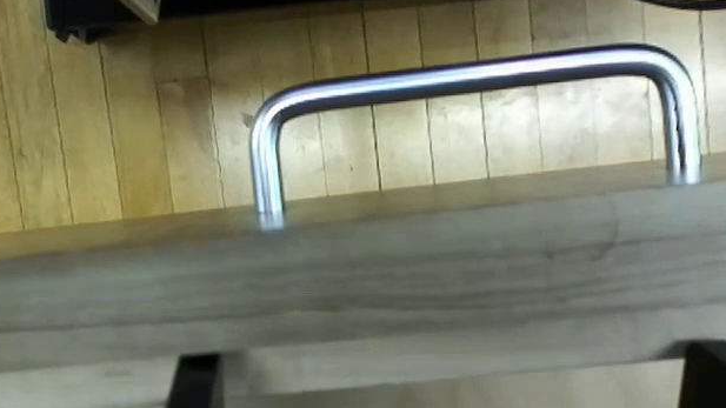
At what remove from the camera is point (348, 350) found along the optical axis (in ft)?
0.491

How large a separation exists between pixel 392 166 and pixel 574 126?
19.7cm

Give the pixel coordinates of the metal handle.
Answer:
(472,84)

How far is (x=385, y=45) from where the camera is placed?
3.109 ft

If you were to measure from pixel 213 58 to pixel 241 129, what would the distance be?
0.269 feet

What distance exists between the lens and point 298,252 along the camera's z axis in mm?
144

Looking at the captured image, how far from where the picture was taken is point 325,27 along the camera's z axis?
3.096ft

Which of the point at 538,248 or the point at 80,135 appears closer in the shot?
the point at 538,248

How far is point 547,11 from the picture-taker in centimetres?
95.3

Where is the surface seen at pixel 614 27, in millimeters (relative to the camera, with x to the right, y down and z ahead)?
(262, -183, 956)

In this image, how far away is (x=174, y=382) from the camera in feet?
0.446

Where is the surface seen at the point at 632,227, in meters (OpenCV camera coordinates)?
(0.044, 0.004, 0.147)

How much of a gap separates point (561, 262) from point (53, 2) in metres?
0.803

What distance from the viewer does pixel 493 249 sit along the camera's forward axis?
146 millimetres

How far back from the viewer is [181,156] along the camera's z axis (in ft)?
3.074

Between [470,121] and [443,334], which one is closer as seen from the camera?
[443,334]

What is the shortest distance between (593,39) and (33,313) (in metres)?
0.884

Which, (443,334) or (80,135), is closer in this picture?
(443,334)
